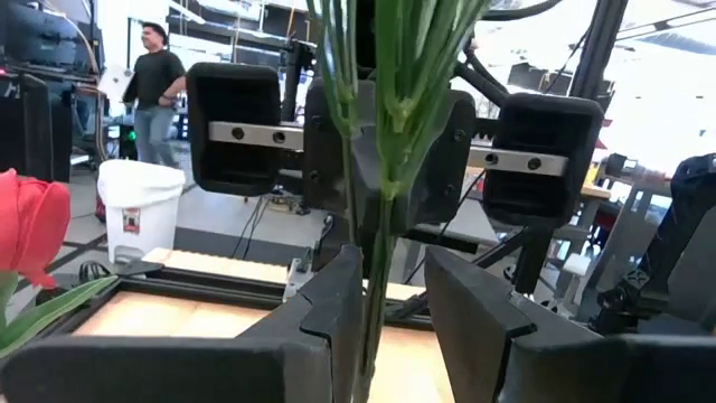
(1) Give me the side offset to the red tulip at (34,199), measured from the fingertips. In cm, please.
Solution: It comes to 16 cm to the left.
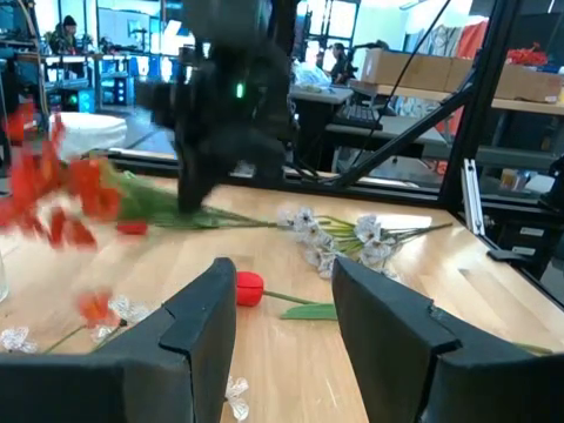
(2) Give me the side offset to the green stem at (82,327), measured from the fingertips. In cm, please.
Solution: It comes to 16 cm to the left.
